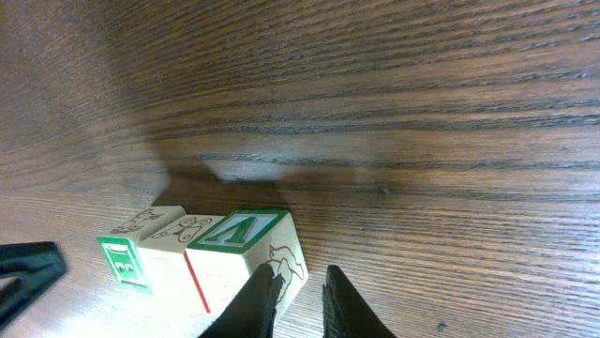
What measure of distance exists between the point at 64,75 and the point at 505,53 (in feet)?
0.65

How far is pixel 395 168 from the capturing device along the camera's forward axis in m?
0.09

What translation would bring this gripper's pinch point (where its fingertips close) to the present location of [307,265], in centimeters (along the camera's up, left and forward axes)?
(-0.5, -0.5, 2.9)

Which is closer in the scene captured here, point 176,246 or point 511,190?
point 511,190

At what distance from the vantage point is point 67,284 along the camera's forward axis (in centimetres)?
28.7

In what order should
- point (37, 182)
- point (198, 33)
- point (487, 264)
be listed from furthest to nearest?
point (37, 182) → point (198, 33) → point (487, 264)

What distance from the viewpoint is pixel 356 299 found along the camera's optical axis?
7.0cm

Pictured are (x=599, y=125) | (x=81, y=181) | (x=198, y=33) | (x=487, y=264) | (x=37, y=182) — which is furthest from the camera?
(x=37, y=182)

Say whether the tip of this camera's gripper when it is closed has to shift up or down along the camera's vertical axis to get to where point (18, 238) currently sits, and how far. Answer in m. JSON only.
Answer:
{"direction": "down", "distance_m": 0.038}

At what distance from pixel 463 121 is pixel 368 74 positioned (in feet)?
0.09

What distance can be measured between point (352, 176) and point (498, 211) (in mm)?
41

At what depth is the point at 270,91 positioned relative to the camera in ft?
0.34

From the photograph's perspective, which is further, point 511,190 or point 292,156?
point 292,156

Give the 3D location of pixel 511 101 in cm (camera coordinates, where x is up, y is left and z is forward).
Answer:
(1.6, -5.1, 7.2)

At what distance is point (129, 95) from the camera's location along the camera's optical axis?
140 millimetres

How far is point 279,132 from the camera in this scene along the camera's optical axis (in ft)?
0.35

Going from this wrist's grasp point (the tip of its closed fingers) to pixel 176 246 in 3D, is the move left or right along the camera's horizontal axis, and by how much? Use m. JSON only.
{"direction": "left", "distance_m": 0.046}

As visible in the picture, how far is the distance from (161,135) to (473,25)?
125 millimetres

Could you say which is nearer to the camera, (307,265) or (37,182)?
(307,265)

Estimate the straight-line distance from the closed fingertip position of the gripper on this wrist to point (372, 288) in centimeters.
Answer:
3.4

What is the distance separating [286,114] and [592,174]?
8.1 centimetres

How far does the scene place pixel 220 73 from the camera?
0.362ft

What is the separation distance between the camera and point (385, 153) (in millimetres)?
91

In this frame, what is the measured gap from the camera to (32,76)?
17.7 cm

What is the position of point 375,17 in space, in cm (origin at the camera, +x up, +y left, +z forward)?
(4.0, -2.1, 7.9)

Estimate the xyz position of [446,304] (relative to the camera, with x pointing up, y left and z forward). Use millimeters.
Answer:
(-45, -49, 100)
